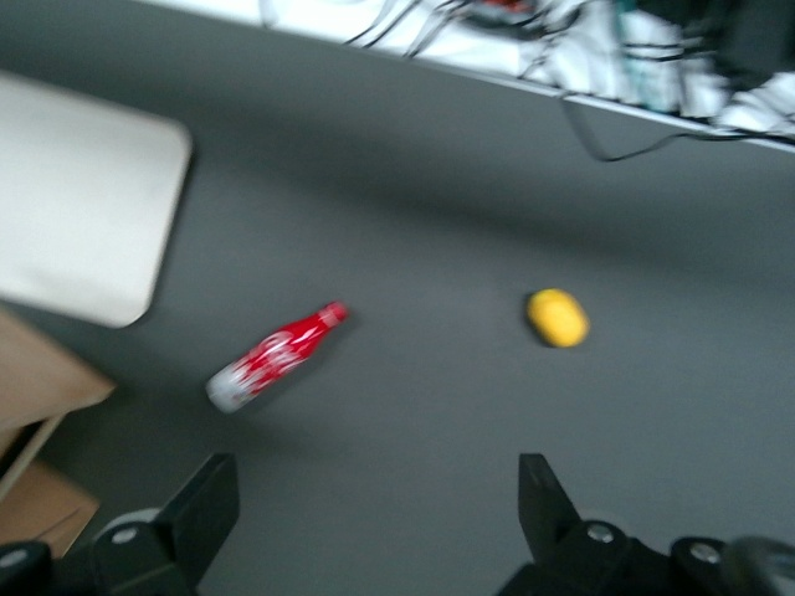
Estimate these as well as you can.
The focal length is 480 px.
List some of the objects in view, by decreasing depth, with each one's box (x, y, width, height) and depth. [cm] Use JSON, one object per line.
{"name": "black cable", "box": [676, 48, 16, 66], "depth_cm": 64.5}
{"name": "black cable", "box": [559, 92, 231, 71], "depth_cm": 64.2}
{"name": "black cable", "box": [518, 2, 93, 87], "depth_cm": 63.8}
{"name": "black cable", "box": [404, 0, 67, 58], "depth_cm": 63.1}
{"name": "yellow lemon", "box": [527, 288, 63, 60], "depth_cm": 59.9}
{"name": "red soda bottle", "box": [206, 302, 142, 111], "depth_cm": 58.6}
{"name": "cardboard box", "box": [0, 461, 99, 97], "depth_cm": 58.1}

